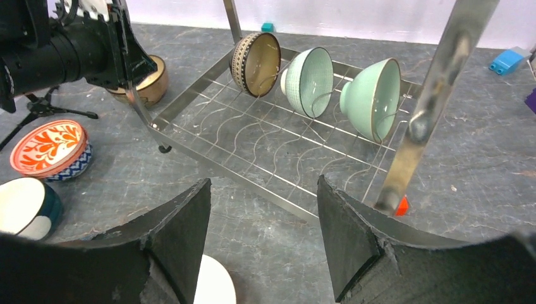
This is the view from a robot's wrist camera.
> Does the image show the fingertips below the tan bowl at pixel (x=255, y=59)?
yes
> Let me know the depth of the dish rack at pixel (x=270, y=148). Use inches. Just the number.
19.0
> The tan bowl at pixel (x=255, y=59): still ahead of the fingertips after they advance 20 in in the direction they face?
no
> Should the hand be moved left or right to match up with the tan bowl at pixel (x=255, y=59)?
left
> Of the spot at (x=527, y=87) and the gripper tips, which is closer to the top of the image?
the spot at (x=527, y=87)
